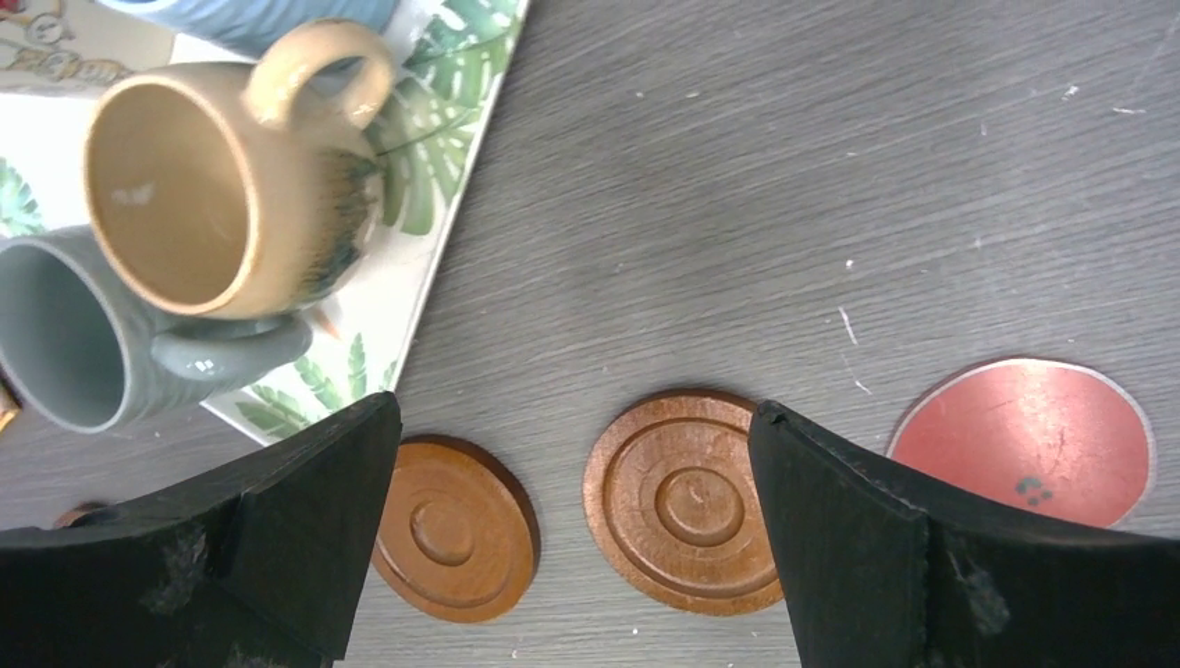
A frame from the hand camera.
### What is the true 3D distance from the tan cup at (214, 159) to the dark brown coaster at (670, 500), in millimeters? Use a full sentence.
The straight-line distance between the tan cup at (214, 159) and the dark brown coaster at (670, 500) is 251 mm.

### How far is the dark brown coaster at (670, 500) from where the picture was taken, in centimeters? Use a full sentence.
From where the picture was taken, the dark brown coaster at (670, 500) is about 27.8 cm away.

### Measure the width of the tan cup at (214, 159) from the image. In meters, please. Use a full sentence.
The tan cup at (214, 159) has a width of 0.108 m.

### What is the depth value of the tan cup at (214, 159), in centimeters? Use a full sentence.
The z-distance from the camera to the tan cup at (214, 159) is 25.7 cm.

